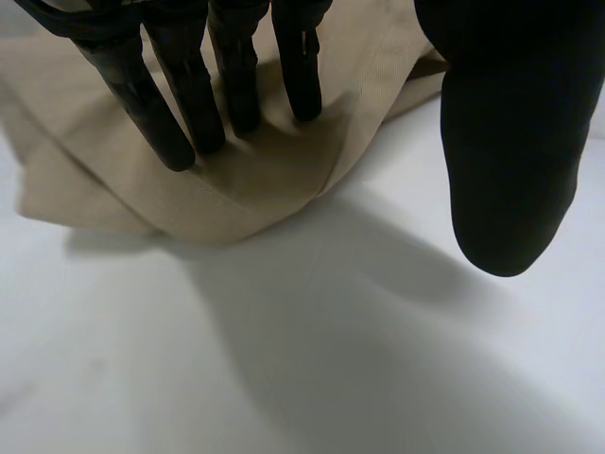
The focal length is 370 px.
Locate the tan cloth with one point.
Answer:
(284, 181)

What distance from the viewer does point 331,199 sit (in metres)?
0.26
